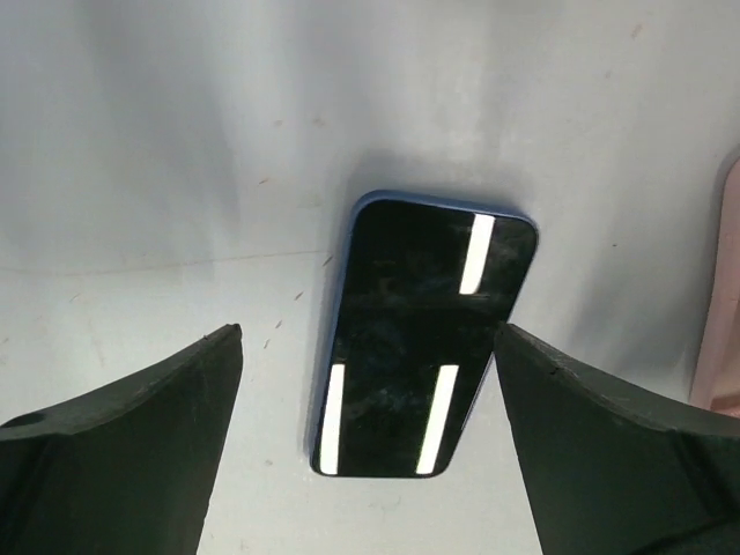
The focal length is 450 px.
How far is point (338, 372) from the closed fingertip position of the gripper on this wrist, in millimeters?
48

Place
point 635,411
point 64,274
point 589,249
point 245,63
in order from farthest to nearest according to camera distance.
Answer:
point 589,249, point 64,274, point 245,63, point 635,411

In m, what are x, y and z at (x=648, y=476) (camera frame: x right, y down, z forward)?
(0.042, 0.030, 0.067)

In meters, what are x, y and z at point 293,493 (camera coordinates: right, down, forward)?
(-0.039, 0.109, 0.230)

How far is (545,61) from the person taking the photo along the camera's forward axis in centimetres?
14.7

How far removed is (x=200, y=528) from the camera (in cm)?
11.4

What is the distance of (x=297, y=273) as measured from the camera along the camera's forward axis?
173 millimetres

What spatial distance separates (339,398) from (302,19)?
0.144m

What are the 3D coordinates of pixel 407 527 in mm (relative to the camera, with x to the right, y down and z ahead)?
(22, 142, 255)

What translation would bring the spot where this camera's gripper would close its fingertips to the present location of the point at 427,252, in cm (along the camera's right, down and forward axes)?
(2.3, -2.8, 1.7)

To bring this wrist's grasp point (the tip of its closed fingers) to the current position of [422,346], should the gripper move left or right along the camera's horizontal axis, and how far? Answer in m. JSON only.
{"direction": "right", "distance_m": 0.024}

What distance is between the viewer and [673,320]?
8.18 inches

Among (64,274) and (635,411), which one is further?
(64,274)

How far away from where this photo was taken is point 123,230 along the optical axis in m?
0.157

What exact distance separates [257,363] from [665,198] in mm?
179

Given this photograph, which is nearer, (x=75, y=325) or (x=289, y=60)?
(x=289, y=60)

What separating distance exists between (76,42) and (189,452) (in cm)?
11.9

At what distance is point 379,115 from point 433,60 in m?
0.024

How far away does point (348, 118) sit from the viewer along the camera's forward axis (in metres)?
0.149

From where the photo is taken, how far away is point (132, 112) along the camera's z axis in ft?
0.458

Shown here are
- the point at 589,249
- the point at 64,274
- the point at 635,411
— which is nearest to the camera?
the point at 635,411

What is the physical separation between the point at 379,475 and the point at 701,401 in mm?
172

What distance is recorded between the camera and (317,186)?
15.8 centimetres

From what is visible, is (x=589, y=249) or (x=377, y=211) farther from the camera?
(x=589, y=249)

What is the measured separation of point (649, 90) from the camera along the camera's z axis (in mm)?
156

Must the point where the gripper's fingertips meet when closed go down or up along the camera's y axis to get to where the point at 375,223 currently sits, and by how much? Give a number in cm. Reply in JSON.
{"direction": "up", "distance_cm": 3.7}

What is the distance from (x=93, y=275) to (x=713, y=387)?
29.1 cm
